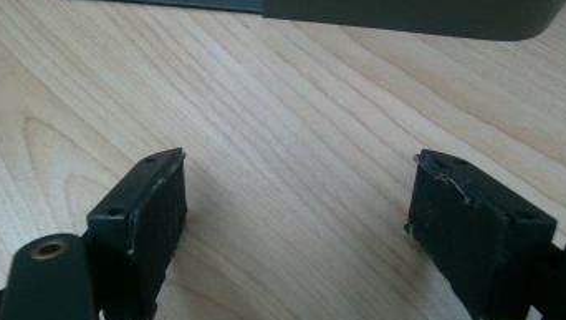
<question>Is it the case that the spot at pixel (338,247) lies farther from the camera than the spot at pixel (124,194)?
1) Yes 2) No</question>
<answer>1) Yes</answer>
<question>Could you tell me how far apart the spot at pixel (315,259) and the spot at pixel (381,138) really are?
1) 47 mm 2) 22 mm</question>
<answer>1) 47 mm</answer>
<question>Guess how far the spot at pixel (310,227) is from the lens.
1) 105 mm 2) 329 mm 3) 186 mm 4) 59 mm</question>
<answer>1) 105 mm</answer>
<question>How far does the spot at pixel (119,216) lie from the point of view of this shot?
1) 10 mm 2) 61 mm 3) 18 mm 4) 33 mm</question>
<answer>2) 61 mm</answer>
